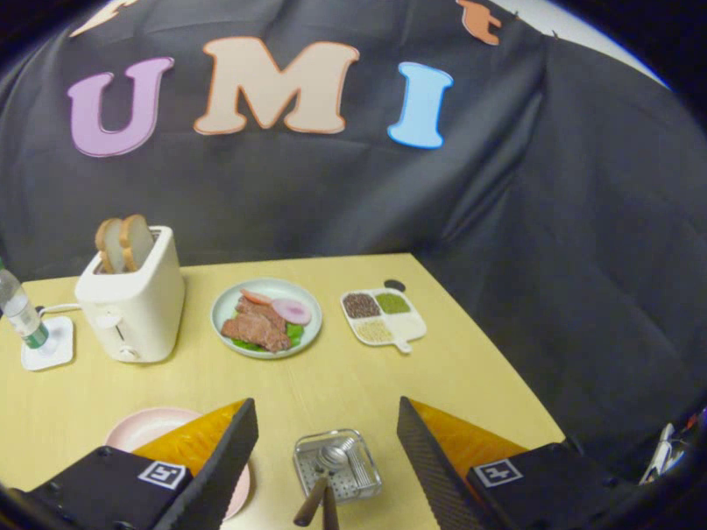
**Is it the case that point x=219, y=318 lies farther from the camera than the pink plate at x=145, y=424?**
yes

**What's the front-to-back distance from point x=170, y=337 to point x=452, y=159, relative to the camera? No need to be exact.**
~15 inches

**Depth reading at point x=232, y=271? No need to be exact.**
~25 inches

**Estimate the distance that separates the pink plate at x=145, y=424 and point x=406, y=228. No need to be exact.**
~33 inches

**What is the Euclidean distance between point x=452, y=159 and point x=250, y=327? No need to be exact.**
~29 inches

